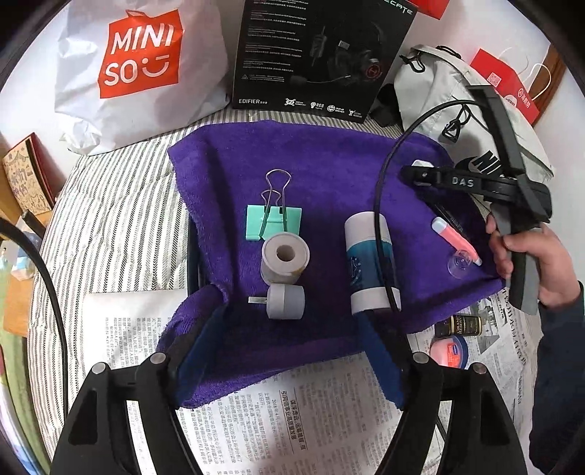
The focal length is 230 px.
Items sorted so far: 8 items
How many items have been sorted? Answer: 8 items have been sorted so far.
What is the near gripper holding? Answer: Nothing.
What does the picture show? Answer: A purple fabric-lined container holding small items sits on a striped cloth and printed paper, with bags and a black box behind it and a hand holding a black gripper device at the right.
Estimate the camera's range to the spot at pixel (377, 165). Answer: Around 9.7 in
For the pink-and-white stick at (456, 239) and the point at (286, 301), whose distance to the camera is larger? Answer: The pink-and-white stick
For this image, determine the depth of the white-and-blue tube at (371, 261). Answer: Around 5.7 in
Depth estimate for the spot at pixel (357, 262), please. Answer: Around 5.9 in
